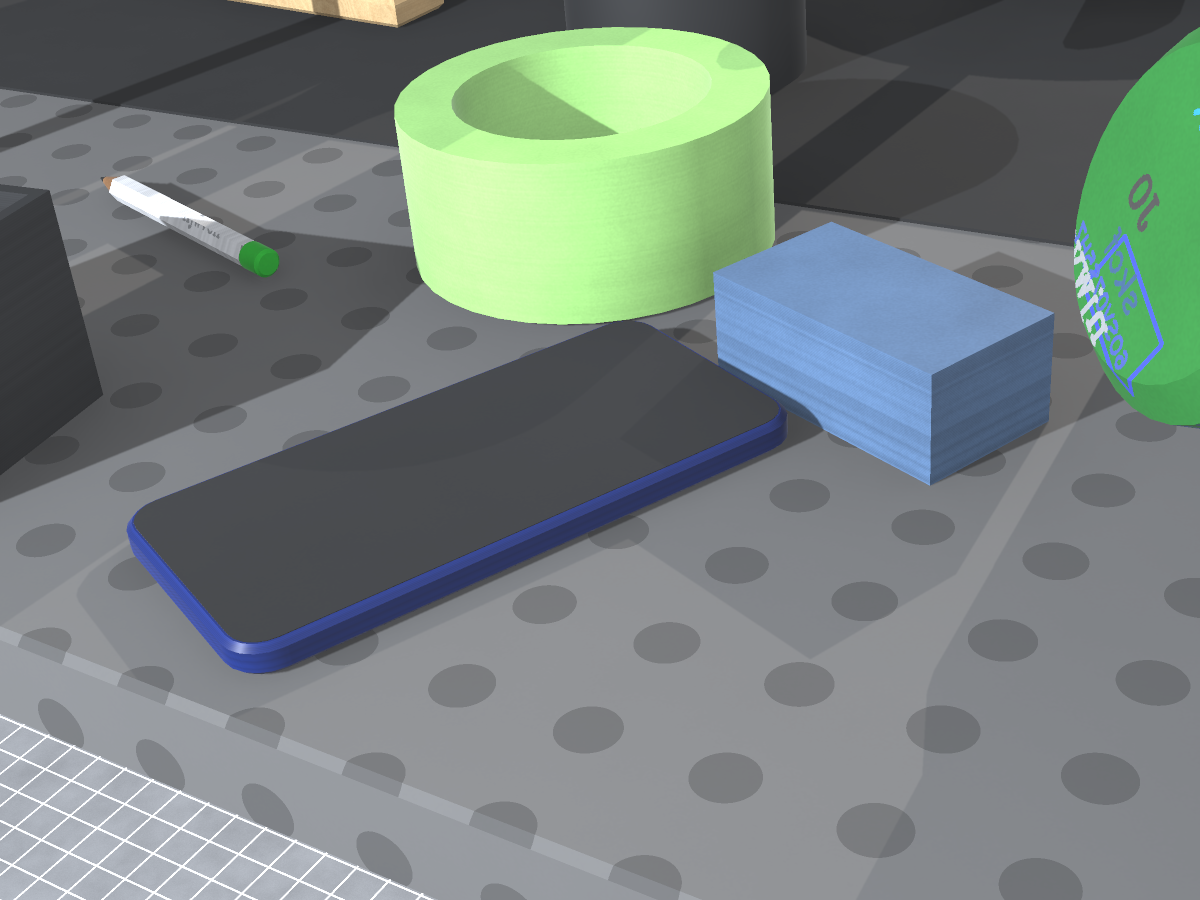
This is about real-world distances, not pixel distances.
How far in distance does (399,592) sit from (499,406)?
7.8 cm

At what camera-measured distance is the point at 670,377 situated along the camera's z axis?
18.00 inches

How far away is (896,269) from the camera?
45.0 centimetres

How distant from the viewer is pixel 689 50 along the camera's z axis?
544 mm

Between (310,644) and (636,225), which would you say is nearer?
(310,644)

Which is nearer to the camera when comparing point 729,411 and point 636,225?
point 729,411

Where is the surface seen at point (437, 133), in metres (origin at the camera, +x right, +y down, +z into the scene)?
(-0.045, -0.089, 0.503)

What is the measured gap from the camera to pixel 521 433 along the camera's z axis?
44.0 cm

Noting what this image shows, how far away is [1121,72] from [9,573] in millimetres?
415

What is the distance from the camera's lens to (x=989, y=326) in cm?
42.1

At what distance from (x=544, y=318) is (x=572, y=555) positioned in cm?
11.3

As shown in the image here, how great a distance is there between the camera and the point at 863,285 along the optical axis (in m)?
0.445

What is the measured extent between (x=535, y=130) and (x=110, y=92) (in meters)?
0.221

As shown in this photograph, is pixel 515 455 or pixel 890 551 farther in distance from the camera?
pixel 515 455

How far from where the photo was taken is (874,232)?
1.768 ft

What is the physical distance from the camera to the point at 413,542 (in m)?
0.403

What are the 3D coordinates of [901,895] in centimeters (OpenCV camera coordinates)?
(5.2, 7.7, 31.2)

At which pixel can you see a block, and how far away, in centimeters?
[886,349], 41.6 centimeters
